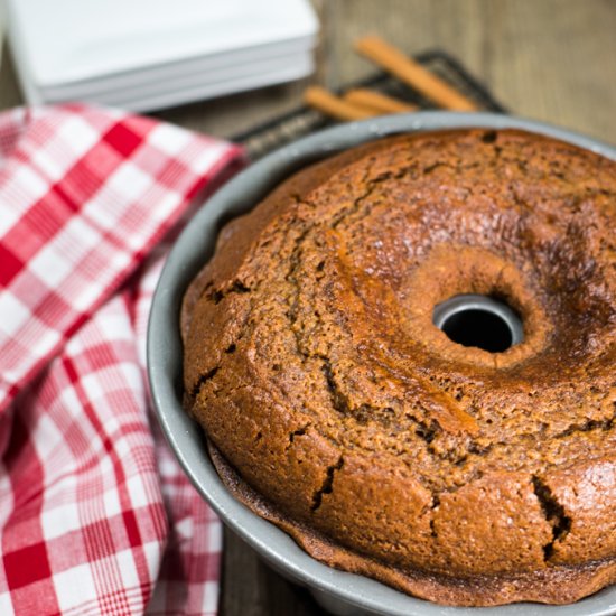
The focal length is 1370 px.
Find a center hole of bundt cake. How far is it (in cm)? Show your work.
Location: (478, 323)
Opposite edges: (434, 311), (523, 334)
Span in pixels = sqrt((523 - 434)^2 + (334 - 311)^2) = 92 px
Real span: about 4.2 cm
Distance from the camera = focal length * real span / span in pixels = 1370 * 4.2 / 92 = 62.5 cm
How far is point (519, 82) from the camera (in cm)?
89.4
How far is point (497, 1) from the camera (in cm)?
93.6
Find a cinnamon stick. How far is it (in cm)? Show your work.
Location: (413, 74)
Opposite edges: (357, 40), (475, 110)
Span in pixels = sqrt((475 - 357)^2 + (110 - 40)^2) = 137 px
Real span: about 8.1 cm
Distance from the camera = focal length * real span / span in pixels = 1370 * 8.1 / 137 = 81.0 cm
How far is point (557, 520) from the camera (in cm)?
56.5
